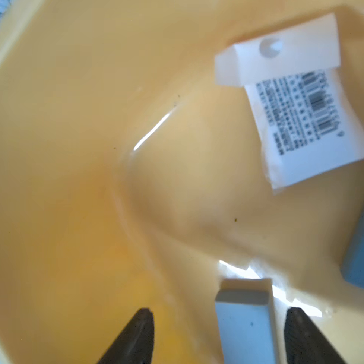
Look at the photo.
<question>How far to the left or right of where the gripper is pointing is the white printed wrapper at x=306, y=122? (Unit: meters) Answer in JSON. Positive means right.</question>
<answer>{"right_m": 0.03}</answer>
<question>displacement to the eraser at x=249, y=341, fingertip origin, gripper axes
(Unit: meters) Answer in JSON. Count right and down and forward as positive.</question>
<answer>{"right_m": 0.02, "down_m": 0.02, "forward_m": 0.01}</answer>
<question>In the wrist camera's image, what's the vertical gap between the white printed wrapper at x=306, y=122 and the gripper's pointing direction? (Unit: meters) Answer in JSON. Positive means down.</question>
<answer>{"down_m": -0.07}</answer>
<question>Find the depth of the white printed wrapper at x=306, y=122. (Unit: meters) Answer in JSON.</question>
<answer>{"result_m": 0.09}</answer>
